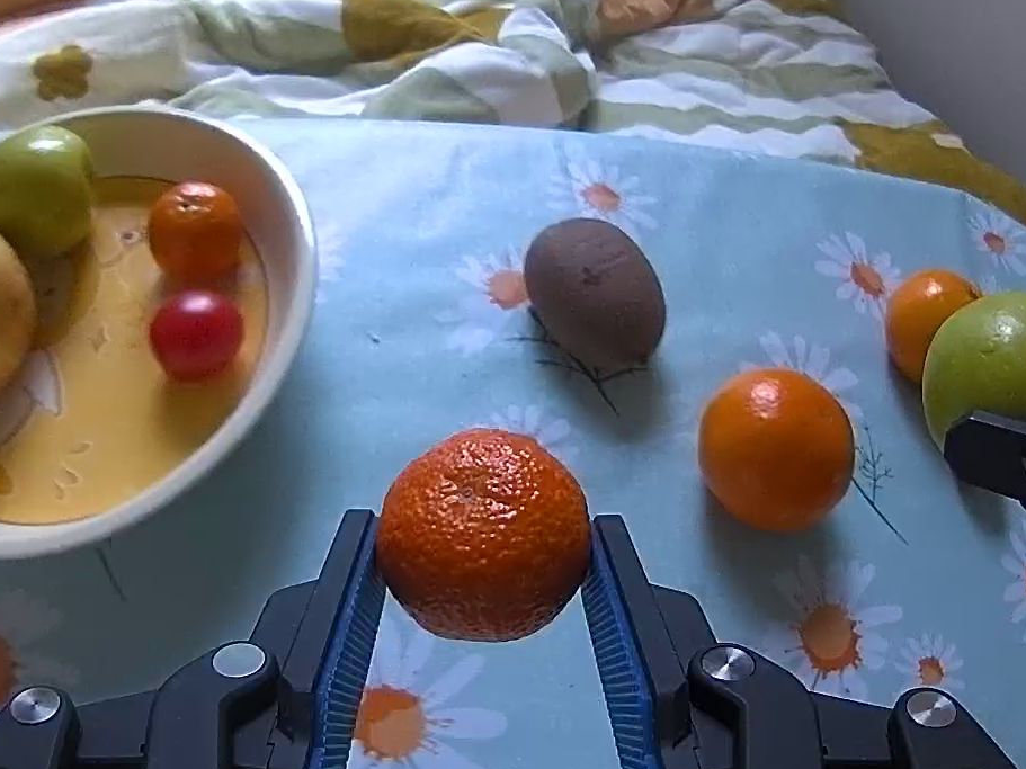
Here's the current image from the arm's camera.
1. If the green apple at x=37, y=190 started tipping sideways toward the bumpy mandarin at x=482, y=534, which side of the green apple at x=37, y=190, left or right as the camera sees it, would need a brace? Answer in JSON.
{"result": "right"}
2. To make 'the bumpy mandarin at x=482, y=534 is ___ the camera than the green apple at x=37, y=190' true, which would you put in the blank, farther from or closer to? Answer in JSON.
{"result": "closer to"}
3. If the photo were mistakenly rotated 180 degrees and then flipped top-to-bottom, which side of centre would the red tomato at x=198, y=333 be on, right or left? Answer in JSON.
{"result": "right"}
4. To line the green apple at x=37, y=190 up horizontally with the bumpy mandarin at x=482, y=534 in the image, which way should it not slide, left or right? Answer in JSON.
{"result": "left"}
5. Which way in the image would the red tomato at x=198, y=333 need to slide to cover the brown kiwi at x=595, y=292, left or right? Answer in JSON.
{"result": "right"}
